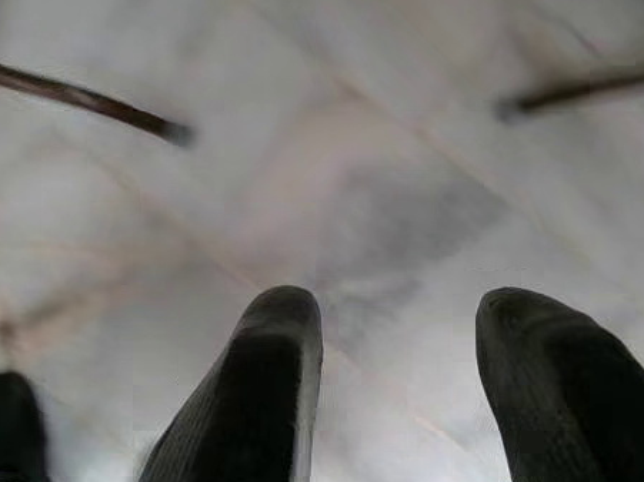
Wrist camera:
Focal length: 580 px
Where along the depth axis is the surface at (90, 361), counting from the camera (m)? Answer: The camera is 0.648 meters from the surface at (90, 361).
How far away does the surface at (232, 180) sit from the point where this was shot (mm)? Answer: Maybe 680 millimeters.
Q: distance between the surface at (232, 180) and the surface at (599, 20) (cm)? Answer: Around 58.4 centimeters, point to point.
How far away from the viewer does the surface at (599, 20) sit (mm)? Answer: That's 842 millimeters.
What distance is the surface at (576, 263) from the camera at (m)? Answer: Estimated at 0.669 meters.
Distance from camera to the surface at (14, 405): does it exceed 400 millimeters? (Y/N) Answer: Y
